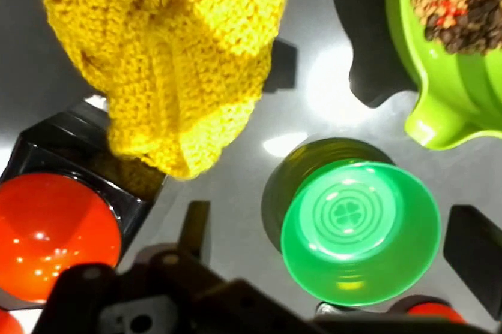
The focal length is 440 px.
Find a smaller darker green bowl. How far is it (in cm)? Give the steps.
Pixel: (358, 282)
Edge pixels: (356, 162), (365, 305)
Apparent span = √((365 − 356)² + (305 − 162)²) = 143 px
Actual span ≈ 11.5 cm
Distance from the camera = focal length × actual span ÷ apparent span = 440 × 11.5 ÷ 143 = 35.4 cm
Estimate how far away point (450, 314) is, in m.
0.397
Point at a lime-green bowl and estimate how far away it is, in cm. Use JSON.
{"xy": [492, 93], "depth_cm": 31.8}
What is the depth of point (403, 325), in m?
0.095
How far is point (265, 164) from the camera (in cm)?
35.9
